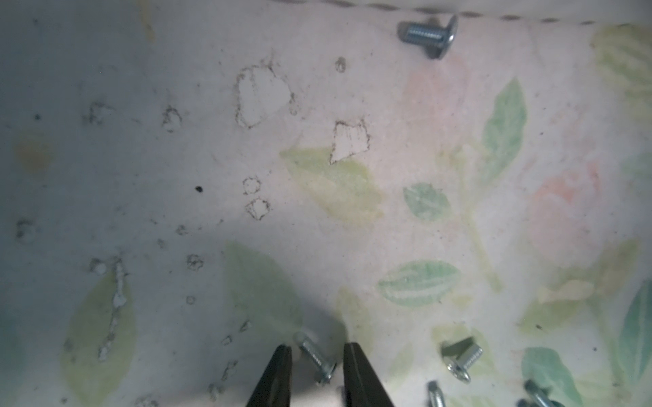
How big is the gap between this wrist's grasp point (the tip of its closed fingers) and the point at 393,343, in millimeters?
33

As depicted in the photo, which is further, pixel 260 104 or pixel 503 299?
pixel 503 299

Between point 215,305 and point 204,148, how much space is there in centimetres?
5.6

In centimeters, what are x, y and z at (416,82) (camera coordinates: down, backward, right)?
(-4.7, -8.6, 3.7)

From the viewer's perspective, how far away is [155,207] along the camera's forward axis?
84 mm

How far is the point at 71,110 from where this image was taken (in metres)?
0.076

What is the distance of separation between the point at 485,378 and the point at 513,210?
0.076m

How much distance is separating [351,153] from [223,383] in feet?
0.338

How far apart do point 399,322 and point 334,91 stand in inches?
3.65

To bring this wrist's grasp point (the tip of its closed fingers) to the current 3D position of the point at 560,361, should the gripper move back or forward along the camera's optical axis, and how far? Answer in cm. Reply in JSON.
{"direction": "forward", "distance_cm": 1.8}

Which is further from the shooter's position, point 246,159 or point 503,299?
point 503,299

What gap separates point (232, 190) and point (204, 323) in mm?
51

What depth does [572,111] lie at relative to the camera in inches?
3.70

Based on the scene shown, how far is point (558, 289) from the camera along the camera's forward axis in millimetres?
107

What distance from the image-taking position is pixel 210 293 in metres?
0.090

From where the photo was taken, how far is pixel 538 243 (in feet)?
0.334

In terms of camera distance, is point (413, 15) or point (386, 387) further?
point (386, 387)

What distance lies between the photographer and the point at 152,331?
0.295 ft

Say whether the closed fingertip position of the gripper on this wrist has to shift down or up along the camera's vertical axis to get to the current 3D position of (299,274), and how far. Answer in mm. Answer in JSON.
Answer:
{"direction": "up", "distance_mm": 28}

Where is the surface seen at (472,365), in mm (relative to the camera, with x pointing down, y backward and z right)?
(66, -108, 72)

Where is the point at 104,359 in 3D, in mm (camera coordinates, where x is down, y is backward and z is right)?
(53, -90, -85)

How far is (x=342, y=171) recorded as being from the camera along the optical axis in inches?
3.48

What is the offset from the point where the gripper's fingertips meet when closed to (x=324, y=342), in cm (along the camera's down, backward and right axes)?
(0.0, -0.2, 0.2)

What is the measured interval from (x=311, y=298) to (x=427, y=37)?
0.101 meters

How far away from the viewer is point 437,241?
3.81 inches
